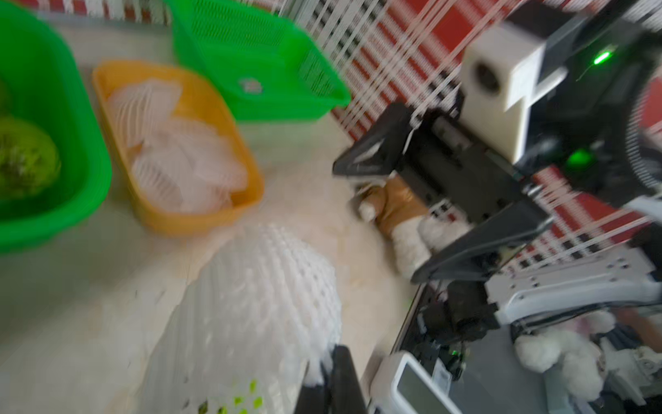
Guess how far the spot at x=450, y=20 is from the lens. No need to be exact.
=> Around 25 inches.
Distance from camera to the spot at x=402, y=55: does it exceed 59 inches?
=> No.
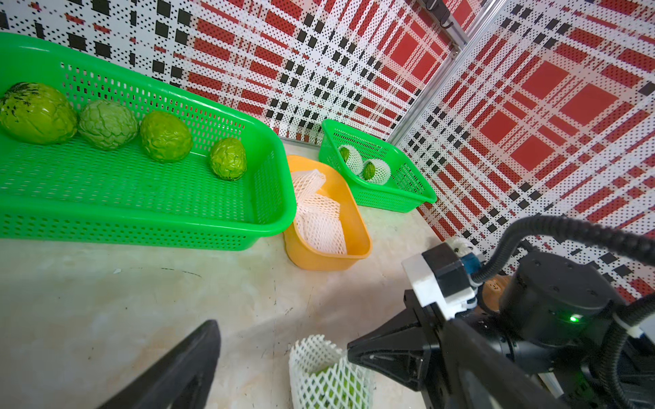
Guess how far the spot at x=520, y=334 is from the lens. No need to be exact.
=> Around 8 inches.
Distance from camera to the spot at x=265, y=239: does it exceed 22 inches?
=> No.
